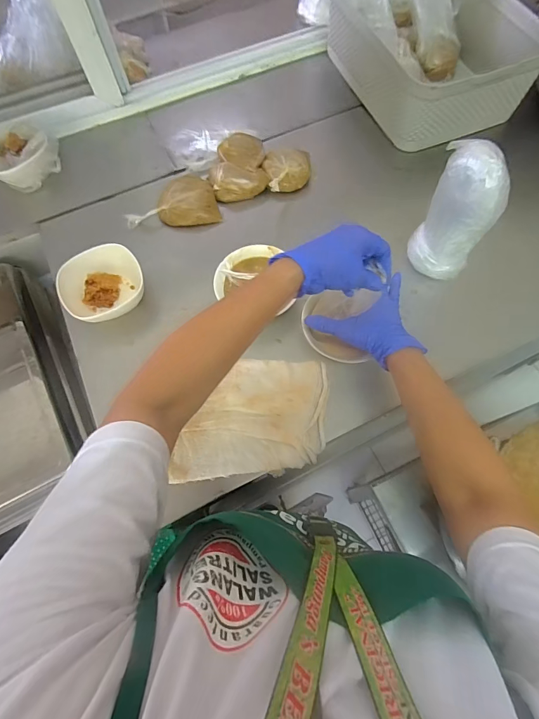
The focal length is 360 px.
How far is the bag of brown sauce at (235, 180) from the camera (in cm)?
72.6
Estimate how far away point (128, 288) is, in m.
0.596
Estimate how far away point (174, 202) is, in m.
0.704
